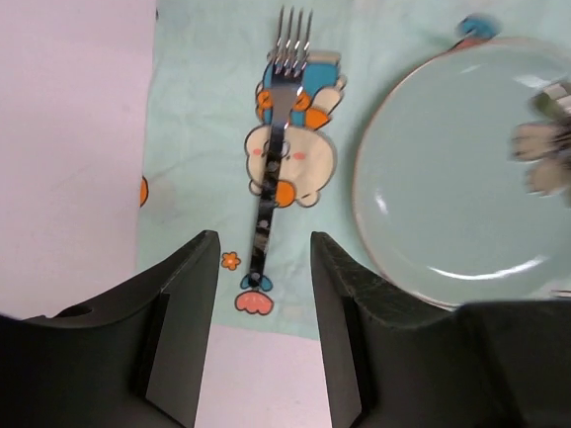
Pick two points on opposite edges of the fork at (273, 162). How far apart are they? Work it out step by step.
Physical size ≈ 21.6 cm
Opposite edges: (257, 287), (294, 9)
Size in pixels = √((294 − 257)² + (287 − 9)²) = 280 px
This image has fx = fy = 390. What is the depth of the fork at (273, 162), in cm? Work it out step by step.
Distance = focal length × physical size / size in pixels = 390 × 21.6 / 280 = 30.1 cm
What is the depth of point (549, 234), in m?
0.302
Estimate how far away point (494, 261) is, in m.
0.309
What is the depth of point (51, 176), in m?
0.312
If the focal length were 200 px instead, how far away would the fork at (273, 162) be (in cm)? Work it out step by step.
Distance = focal length × physical size / size in pixels = 200 × 21.6 / 280 = 15.4 cm
